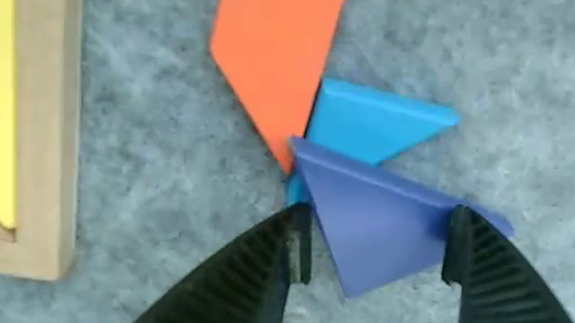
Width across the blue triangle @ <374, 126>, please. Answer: 0.7 in
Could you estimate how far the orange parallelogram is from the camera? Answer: 4.1 in
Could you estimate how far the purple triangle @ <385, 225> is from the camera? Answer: 4.7 in
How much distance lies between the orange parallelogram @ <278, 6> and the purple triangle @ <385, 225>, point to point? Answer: 2.3 in
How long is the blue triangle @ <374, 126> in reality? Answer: 1.1 in
